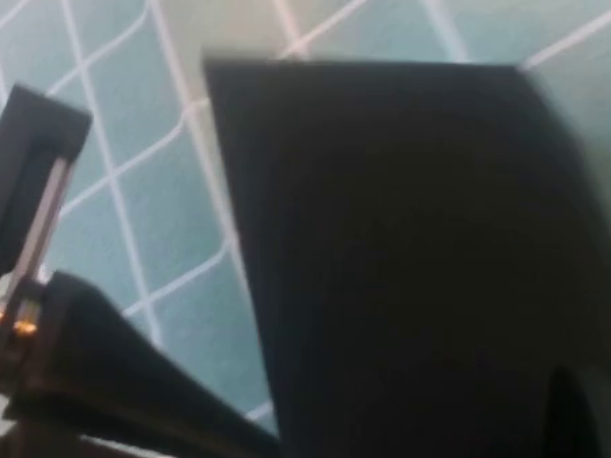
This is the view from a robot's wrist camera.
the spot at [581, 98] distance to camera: 21 centimeters
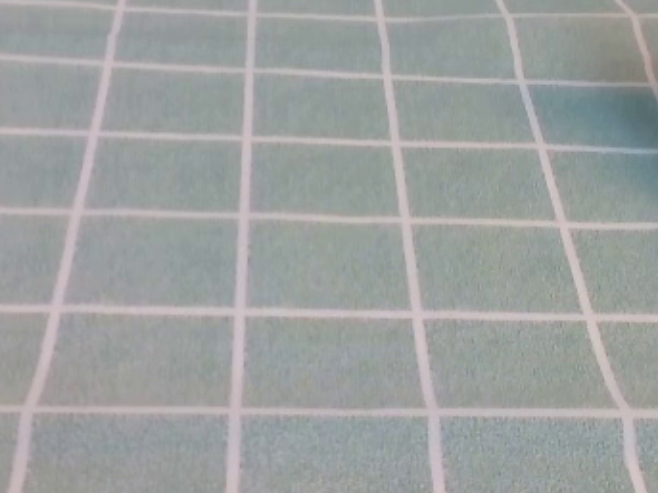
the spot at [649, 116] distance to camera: 40 centimeters
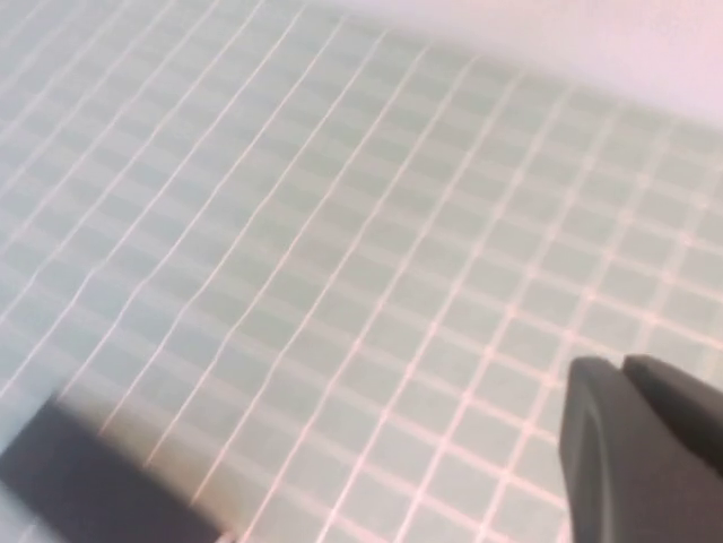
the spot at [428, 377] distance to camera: 53 centimeters
